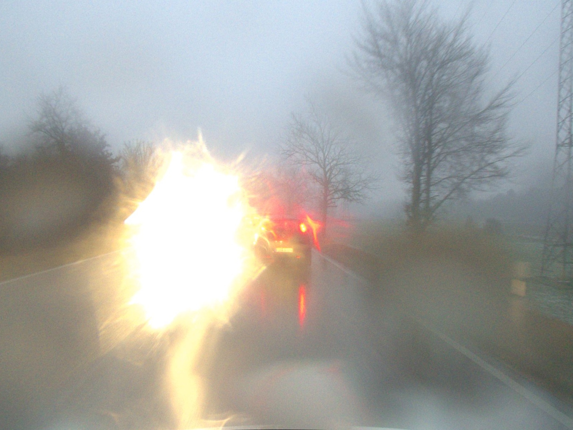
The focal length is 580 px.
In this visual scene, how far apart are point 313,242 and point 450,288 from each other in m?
4.51

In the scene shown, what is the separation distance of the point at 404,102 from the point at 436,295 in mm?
12521

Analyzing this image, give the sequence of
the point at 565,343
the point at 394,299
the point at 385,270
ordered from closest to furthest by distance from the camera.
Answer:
the point at 565,343 → the point at 394,299 → the point at 385,270

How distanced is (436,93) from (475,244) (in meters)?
15.7

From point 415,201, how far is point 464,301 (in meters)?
15.4

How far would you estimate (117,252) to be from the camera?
2156 centimetres

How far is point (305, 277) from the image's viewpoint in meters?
15.9

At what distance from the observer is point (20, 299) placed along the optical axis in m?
10.2

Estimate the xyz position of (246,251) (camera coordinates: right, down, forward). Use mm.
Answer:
(-1106, 960, 15821)

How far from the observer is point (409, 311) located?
9.37 metres

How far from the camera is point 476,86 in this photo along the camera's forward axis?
22.6 meters

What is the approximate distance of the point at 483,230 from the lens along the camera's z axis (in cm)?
777

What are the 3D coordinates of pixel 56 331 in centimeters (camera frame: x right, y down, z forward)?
(-292, 142, 730)

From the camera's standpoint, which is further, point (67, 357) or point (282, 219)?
point (282, 219)

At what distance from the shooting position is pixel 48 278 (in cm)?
1315

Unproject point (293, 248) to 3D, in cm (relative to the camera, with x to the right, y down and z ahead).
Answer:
(21, 87, 1589)

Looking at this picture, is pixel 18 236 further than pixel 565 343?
Yes

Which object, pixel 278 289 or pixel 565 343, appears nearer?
pixel 565 343

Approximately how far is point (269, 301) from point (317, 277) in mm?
1441

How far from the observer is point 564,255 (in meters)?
6.73

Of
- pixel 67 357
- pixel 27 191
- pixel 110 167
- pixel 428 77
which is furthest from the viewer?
pixel 110 167

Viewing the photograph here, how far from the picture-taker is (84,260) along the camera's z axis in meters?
17.7

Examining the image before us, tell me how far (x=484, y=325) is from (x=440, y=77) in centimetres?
1655
